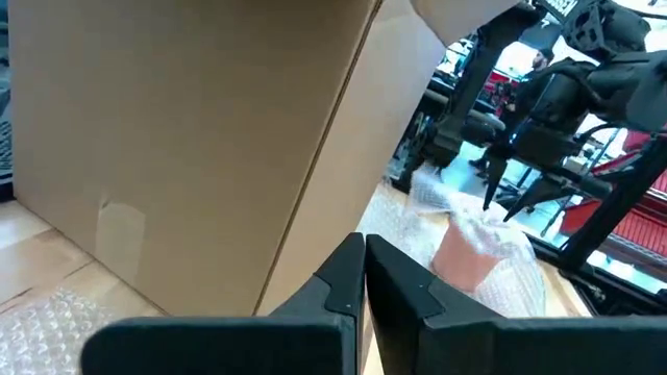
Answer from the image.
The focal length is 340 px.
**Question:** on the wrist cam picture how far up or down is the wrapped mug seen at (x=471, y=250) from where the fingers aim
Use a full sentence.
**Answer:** The gripper's vertical error to the wrapped mug seen at (x=471, y=250), expressed in its own frame, is 6.6 in down.

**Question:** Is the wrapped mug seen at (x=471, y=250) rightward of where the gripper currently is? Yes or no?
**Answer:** Yes.

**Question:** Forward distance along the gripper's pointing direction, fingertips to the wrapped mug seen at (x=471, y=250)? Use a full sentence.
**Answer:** Depth-wise, along the approach, the wrapped mug seen at (x=471, y=250) lies in front of the fingers by 11.5 in.

